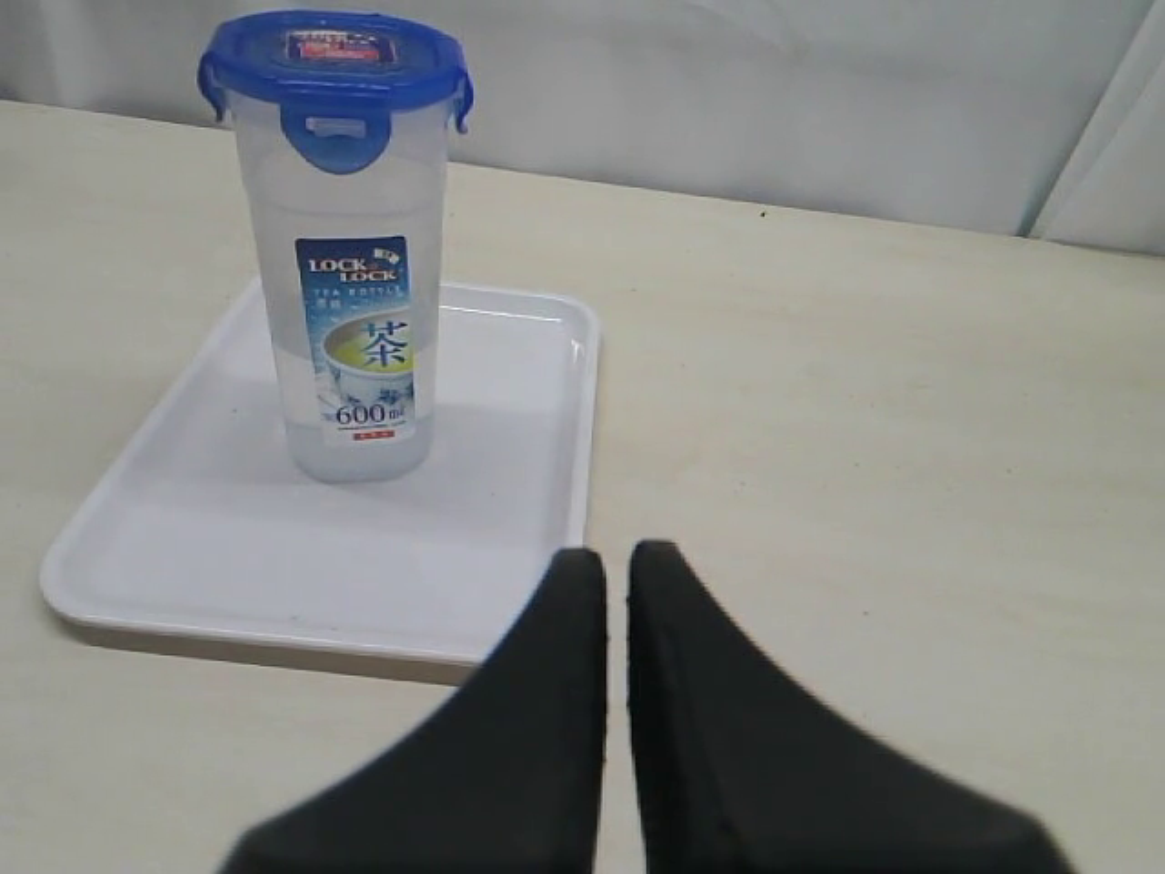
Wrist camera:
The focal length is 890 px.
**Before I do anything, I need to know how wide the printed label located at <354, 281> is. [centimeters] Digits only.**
3.7

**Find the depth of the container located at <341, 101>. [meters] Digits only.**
0.268

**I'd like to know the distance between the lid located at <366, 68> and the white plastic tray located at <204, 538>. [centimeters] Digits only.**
19.5

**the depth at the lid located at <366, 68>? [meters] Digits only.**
0.278

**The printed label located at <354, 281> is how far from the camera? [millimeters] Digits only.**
317

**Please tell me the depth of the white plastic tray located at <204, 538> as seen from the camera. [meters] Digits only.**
0.358

